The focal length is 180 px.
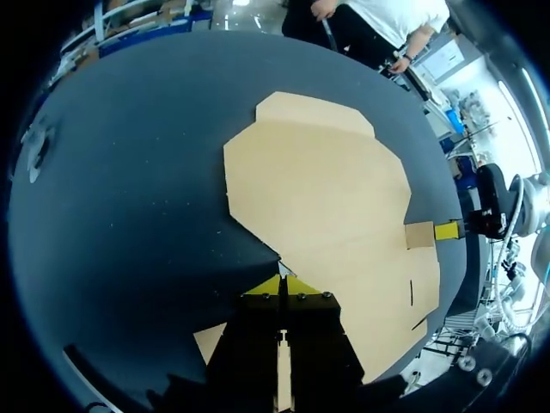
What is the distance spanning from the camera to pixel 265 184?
0.161 metres

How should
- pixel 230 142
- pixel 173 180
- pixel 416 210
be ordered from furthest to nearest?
1. pixel 416 210
2. pixel 230 142
3. pixel 173 180

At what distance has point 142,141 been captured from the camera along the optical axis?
0.419 feet

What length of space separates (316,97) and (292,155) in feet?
0.396

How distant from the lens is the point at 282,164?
17.1cm

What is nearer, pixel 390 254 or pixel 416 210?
pixel 390 254

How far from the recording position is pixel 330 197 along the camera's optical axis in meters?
0.183

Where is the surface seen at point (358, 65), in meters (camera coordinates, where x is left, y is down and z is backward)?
(-0.199, -0.384, -0.326)

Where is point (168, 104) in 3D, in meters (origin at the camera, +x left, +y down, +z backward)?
(0.127, -0.119, -0.143)

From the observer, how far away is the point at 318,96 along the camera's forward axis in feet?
0.725

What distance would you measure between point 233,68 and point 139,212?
8.51 inches

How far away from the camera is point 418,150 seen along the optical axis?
309 millimetres

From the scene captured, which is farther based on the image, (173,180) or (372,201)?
(372,201)

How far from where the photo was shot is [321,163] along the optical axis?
0.620ft

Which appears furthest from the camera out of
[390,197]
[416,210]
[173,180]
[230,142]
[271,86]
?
[416,210]

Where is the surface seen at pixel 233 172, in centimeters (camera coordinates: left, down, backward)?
(4.3, -3.5, -15.2)

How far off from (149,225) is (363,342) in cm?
25.4

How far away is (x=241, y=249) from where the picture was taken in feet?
0.468

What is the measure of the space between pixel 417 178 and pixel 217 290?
0.363 m

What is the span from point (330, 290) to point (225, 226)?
0.375 ft

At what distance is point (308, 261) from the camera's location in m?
0.159

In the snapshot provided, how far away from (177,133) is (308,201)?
14.6 cm

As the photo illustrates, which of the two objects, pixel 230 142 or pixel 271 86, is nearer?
pixel 230 142
